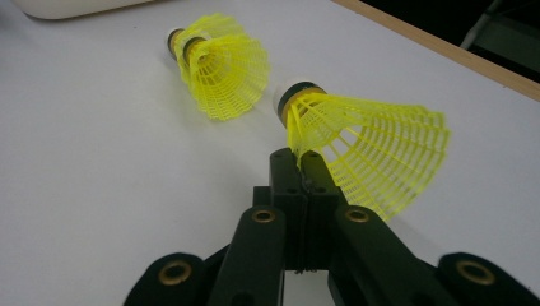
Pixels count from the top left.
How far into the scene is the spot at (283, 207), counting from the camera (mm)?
~80 millimetres
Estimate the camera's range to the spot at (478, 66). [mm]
~372 millimetres
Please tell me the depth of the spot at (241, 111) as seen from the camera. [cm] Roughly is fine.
~22 centimetres
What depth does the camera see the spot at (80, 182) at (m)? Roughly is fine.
~0.17 metres
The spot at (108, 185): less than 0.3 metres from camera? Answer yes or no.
yes
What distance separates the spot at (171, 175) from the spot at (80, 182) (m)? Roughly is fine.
~0.05 metres
